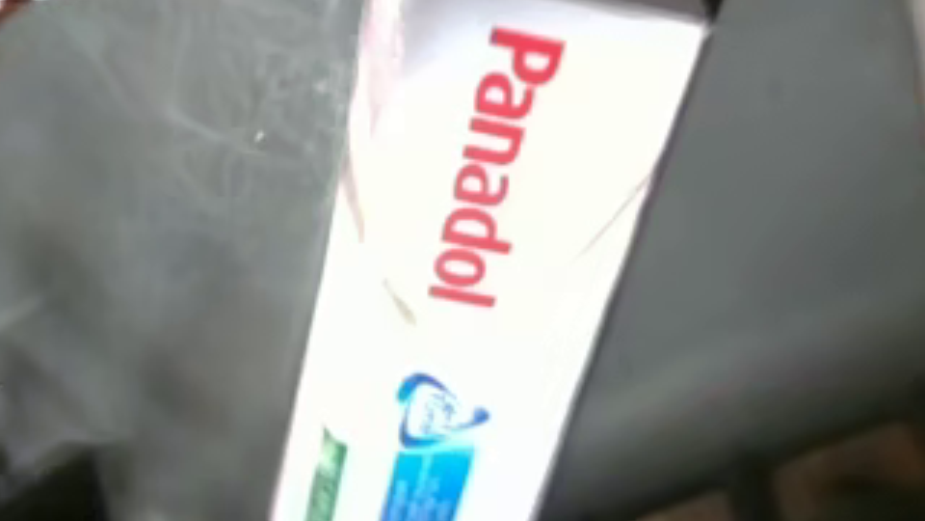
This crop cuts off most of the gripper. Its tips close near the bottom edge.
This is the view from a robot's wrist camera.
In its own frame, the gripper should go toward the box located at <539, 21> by 1 centimeter to the right and 3 centimeters up.
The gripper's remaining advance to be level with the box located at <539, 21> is 6 centimeters.
